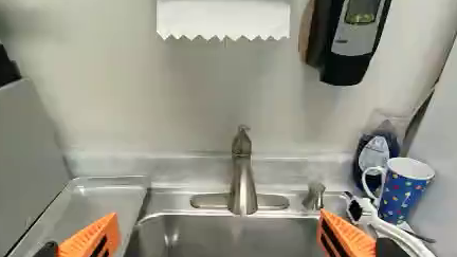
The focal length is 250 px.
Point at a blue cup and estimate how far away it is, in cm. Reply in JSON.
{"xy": [407, 176], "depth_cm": 53.1}
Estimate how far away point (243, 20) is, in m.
0.37
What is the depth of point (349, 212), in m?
0.62
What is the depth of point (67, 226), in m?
0.59
